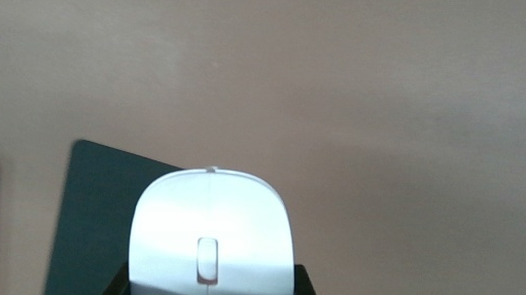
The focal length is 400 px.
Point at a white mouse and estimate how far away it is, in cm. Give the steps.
Location: (210, 280)
Opposite edges: (130, 278), (292, 278)
Size in pixels = 292 - 130 = 162 px
Actual size ≈ 5.5 cm
Depth = focal length × actual size / size in pixels = 400 × 5.5 / 162 = 13.6 cm
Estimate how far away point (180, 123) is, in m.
0.38
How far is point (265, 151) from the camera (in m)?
0.38
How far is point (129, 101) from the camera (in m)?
0.38
